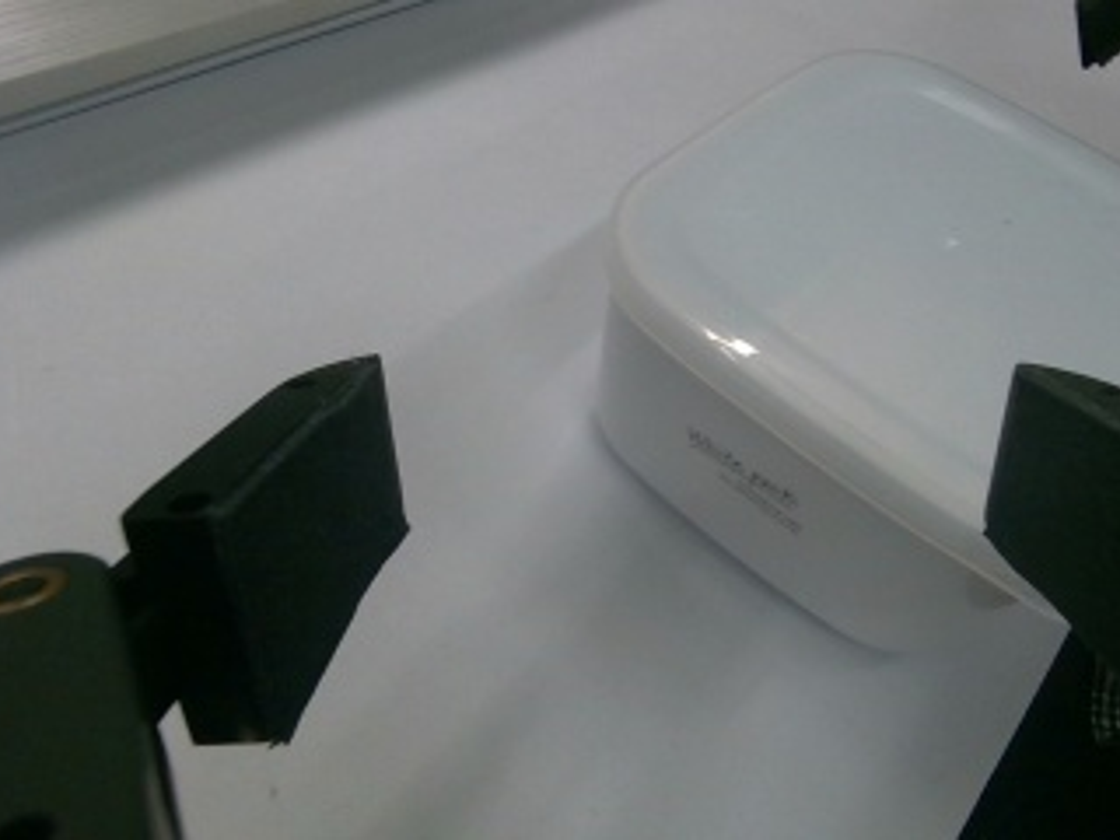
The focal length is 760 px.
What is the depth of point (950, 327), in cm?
14.8
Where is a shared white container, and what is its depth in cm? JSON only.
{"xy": [883, 243], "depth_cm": 15.7}
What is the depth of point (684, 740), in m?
0.15
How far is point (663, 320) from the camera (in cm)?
13.9
